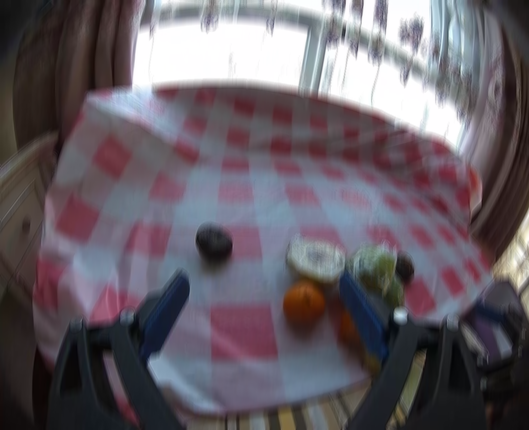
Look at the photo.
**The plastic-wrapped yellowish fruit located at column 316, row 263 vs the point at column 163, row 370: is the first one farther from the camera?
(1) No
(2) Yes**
2

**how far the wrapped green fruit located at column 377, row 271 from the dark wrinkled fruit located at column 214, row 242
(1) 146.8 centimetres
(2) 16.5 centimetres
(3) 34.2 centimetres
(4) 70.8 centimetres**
2

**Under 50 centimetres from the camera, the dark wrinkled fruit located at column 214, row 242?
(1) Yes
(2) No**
1

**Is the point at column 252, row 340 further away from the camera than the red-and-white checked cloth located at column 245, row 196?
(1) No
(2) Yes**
1

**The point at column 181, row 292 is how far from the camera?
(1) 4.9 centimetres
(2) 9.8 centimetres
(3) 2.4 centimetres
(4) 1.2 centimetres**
2

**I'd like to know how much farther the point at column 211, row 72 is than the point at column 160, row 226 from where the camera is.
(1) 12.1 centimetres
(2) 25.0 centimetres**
2

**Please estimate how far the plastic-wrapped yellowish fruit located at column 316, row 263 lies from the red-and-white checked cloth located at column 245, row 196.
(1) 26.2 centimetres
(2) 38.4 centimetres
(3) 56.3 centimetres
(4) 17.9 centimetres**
4

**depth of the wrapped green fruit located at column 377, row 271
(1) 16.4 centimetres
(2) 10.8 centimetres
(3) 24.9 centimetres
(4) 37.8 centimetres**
1

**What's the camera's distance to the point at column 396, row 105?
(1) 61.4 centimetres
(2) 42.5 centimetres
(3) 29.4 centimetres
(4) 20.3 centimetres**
1

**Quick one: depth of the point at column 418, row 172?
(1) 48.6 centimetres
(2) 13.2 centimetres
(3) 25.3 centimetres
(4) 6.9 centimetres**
1

